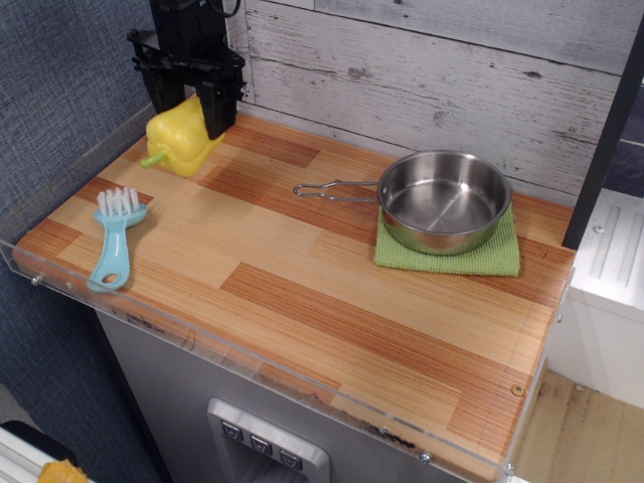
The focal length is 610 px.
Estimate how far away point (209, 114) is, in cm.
45.2
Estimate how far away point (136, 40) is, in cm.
45.2
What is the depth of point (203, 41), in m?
0.438
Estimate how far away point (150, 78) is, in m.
0.460
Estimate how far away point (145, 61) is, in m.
0.457
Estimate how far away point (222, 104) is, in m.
0.446
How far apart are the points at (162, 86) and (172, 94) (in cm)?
1.4
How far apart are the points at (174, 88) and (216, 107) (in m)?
0.060
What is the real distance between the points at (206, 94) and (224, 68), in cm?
2.2
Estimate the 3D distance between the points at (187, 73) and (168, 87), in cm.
3.5
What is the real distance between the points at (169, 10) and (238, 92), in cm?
7.0
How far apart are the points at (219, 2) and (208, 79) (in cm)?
5.7
